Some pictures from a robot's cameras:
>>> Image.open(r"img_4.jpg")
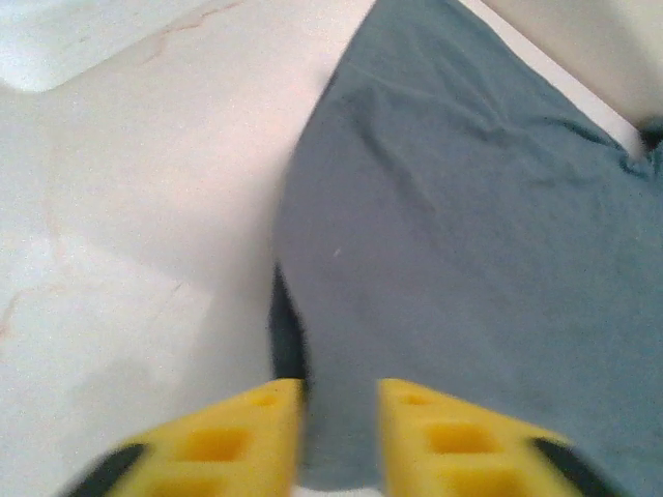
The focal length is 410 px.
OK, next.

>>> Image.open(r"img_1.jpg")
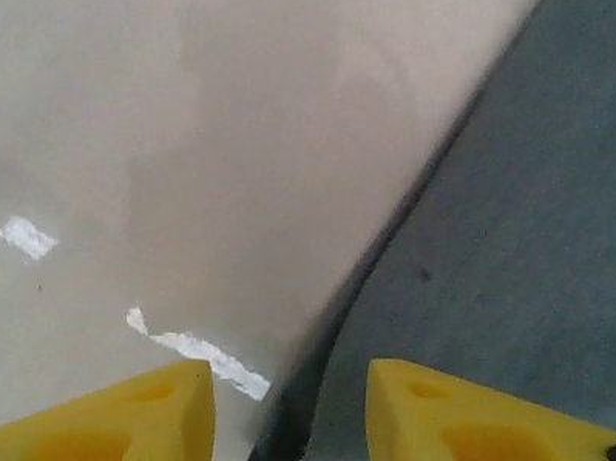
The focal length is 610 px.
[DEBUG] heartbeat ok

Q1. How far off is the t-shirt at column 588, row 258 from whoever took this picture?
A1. 12.1 cm

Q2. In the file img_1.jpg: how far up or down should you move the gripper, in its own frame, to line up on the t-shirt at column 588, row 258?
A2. 0.3 cm up

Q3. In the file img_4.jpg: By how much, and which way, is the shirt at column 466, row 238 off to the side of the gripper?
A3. 10.5 cm to the right

